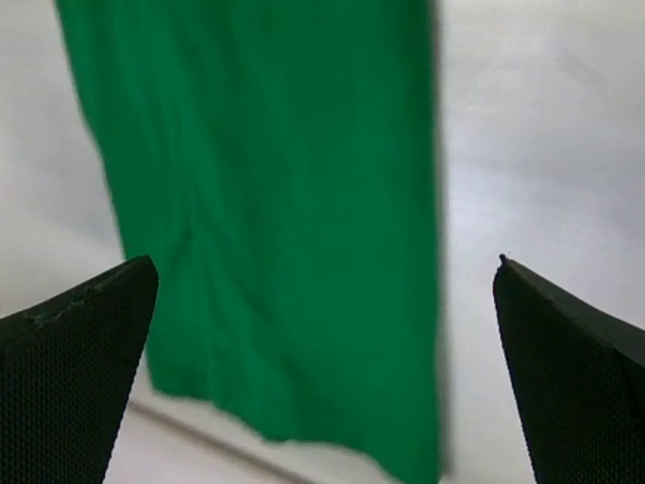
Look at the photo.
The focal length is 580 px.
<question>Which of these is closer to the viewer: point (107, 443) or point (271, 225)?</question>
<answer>It looks like point (107, 443) is nearer.</answer>
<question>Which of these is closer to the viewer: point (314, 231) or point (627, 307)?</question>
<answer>It looks like point (627, 307) is nearer.</answer>
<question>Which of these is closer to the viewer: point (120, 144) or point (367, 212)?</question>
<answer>It looks like point (367, 212) is nearer.</answer>
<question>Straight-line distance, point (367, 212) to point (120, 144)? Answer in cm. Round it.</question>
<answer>Somewhere around 16 cm.</answer>
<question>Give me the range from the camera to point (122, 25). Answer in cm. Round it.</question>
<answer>28 cm.</answer>
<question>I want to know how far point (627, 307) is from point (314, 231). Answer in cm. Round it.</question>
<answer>approx 13 cm</answer>
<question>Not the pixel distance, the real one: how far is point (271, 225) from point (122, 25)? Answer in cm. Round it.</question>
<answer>Close to 12 cm.</answer>
